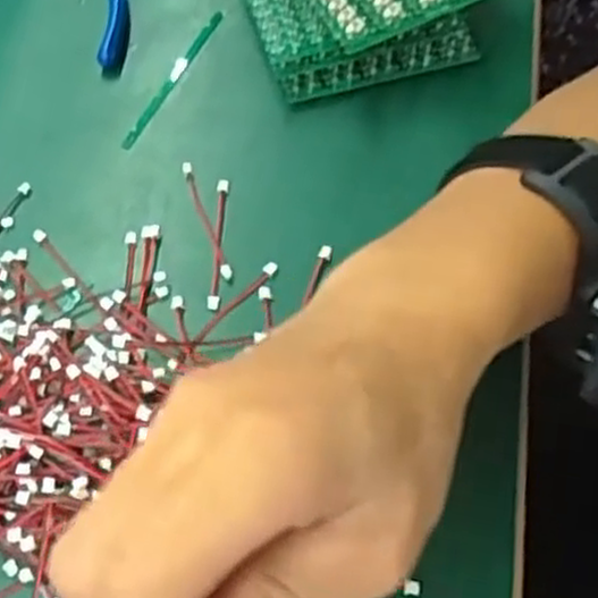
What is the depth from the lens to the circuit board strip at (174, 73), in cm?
39.5
